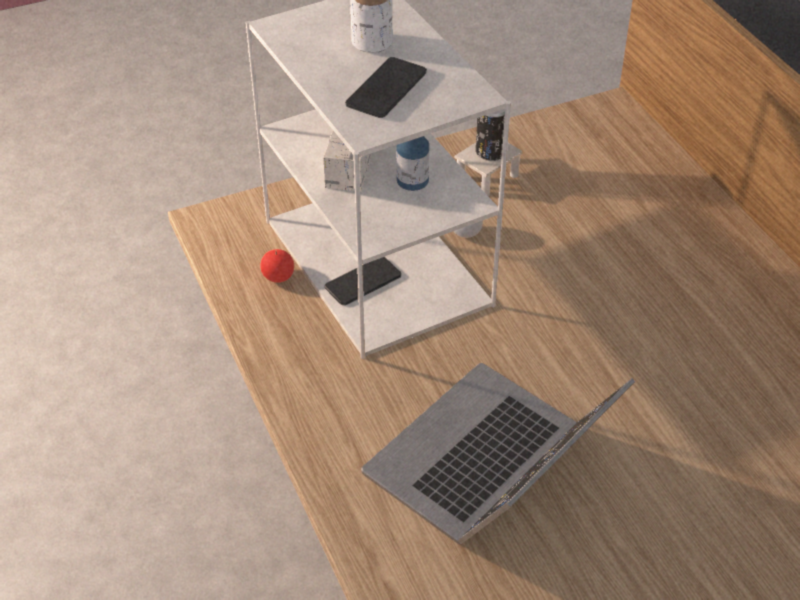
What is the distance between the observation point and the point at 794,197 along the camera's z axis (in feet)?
7.846

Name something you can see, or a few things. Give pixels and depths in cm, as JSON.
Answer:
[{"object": "phone", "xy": [386, 87], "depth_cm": 204.6}, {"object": "bottle", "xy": [413, 164], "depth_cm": 218.9}]

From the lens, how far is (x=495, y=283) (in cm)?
232.0

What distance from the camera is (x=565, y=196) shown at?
102.26 inches

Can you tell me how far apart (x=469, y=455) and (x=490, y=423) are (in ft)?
0.262

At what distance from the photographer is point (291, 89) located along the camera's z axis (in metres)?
4.389

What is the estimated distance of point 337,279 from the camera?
2393mm

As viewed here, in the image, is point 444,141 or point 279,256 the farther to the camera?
point 444,141

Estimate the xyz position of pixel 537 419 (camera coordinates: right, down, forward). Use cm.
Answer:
(24.1, 20.9, 215.1)

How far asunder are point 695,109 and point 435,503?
1.111 metres

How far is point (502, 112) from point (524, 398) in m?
0.637

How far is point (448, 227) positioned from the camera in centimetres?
216.2

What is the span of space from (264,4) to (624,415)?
308.8cm

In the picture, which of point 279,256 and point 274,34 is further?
point 279,256

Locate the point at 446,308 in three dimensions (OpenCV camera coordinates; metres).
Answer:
(0.089, 0.016, 2.348)

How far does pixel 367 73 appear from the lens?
2.089m

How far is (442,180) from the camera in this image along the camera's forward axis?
2.253 m

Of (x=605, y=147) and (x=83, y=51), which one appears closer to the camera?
(x=605, y=147)
